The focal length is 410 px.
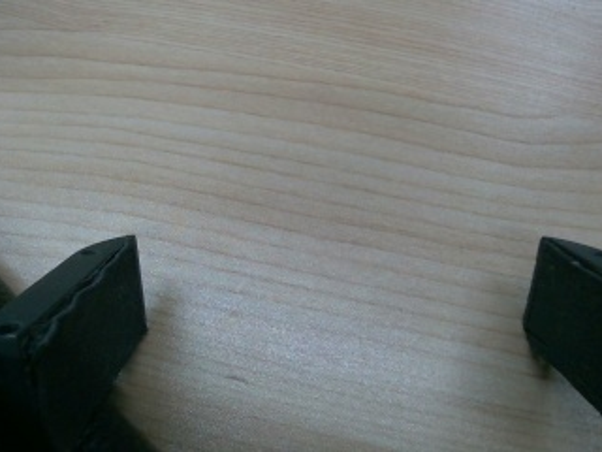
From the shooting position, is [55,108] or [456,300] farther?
[55,108]

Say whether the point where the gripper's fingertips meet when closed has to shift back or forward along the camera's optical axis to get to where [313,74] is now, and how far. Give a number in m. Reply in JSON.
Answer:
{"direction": "forward", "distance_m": 0.020}

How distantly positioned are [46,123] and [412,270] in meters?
0.115

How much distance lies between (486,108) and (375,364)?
0.086m

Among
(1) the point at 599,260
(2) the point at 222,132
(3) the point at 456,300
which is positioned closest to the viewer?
(1) the point at 599,260

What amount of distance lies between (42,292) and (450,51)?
5.35 inches

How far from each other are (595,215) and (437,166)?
0.140 feet

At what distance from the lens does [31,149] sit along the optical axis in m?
0.118

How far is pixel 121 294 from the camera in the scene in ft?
0.253

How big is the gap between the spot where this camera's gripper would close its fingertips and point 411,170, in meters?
0.034

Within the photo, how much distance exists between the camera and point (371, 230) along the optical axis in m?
0.106

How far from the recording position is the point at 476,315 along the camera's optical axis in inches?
3.78

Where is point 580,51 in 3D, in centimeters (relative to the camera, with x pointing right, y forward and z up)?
(9.4, 13.7, 5.8)

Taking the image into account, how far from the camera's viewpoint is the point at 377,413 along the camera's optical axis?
86 millimetres

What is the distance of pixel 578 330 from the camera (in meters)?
0.071

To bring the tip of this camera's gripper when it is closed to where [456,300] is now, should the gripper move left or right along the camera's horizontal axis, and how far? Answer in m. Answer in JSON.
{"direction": "right", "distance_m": 0.029}

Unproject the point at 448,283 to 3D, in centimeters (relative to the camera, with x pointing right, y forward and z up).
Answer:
(3.6, 10.0, -1.4)

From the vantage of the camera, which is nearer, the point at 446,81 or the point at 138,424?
the point at 138,424

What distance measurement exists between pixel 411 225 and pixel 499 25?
3.50 inches

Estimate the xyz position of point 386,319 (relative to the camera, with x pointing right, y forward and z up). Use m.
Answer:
(0.020, 0.095, -0.022)

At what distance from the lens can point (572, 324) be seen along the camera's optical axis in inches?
2.84

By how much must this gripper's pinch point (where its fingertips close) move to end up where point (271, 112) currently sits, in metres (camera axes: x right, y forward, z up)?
(-0.016, 0.012, 0.043)

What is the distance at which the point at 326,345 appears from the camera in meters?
0.093

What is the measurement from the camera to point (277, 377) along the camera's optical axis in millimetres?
90

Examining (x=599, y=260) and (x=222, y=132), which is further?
(x=222, y=132)

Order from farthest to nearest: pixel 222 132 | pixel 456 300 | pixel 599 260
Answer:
pixel 222 132 > pixel 456 300 > pixel 599 260
